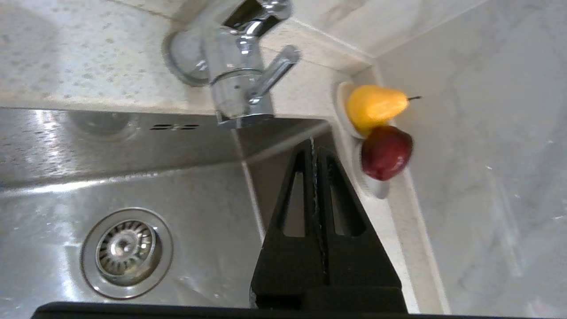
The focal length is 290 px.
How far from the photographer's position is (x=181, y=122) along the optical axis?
280mm

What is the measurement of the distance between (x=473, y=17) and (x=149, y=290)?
617mm

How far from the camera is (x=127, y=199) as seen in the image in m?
0.401

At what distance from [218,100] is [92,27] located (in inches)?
4.00

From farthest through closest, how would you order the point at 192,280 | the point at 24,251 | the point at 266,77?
the point at 192,280
the point at 24,251
the point at 266,77

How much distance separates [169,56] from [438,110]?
1.359ft

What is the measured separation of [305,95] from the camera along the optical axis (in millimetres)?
415

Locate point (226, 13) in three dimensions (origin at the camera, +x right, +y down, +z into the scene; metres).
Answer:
(-0.044, -0.113, 0.215)

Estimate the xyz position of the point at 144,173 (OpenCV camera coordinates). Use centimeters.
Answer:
(-20.7, 1.4, 42.4)

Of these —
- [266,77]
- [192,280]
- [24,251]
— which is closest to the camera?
[266,77]

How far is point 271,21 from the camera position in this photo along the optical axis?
215mm

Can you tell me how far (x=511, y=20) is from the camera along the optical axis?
40.4cm

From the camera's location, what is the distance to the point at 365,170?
1.469 ft

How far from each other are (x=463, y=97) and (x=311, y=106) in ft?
0.792

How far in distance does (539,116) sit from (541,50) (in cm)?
8.9

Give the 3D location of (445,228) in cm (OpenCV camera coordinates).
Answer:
(26.3, 10.6, 46.7)

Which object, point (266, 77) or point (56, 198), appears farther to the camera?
point (56, 198)

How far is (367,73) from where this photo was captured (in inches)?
20.89

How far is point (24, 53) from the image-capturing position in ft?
0.556

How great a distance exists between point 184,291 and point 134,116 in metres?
0.295

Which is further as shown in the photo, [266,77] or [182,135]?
[182,135]

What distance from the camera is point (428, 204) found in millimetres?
481

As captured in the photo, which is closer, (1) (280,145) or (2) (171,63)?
(2) (171,63)
